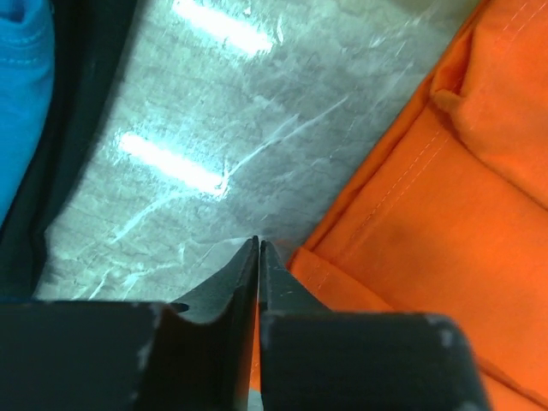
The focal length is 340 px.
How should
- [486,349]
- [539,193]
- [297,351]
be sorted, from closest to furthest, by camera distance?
[297,351], [539,193], [486,349]

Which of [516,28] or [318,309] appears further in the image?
[516,28]

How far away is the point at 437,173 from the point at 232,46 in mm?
104

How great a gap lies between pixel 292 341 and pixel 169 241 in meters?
0.146

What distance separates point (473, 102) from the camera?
0.123 metres

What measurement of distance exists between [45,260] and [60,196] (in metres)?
0.041

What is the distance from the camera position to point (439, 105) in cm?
12.8

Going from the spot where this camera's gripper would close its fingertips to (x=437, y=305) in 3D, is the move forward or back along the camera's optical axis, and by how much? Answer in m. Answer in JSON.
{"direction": "forward", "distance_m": 0.024}

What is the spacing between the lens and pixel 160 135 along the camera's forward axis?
0.148 meters

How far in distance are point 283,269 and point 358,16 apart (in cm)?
10.2

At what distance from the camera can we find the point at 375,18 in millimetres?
130

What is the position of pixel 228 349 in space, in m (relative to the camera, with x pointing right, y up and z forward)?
(-0.009, -0.028, 0.065)

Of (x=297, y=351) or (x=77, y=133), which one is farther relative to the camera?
(x=77, y=133)

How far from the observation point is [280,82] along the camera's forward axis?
0.457ft

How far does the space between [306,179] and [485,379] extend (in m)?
0.151

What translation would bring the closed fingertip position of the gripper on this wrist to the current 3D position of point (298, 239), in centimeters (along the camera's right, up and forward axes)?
(1.8, 0.2, 1.6)

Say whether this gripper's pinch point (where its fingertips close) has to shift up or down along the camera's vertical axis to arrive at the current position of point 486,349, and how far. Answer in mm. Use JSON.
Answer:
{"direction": "down", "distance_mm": 60}

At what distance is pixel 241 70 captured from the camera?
138 mm

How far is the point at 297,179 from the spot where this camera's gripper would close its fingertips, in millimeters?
35

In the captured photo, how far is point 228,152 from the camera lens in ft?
0.493

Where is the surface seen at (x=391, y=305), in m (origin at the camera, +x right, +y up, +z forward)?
(0.061, -0.050, 0.172)

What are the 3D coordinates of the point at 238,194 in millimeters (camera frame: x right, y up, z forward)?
(-16, 6, 158)

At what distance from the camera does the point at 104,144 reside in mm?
150

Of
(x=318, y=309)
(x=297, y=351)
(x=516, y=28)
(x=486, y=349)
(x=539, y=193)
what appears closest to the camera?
(x=297, y=351)

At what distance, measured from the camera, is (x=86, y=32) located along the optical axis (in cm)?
12.1

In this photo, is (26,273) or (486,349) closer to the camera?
(26,273)

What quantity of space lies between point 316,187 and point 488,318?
118 millimetres
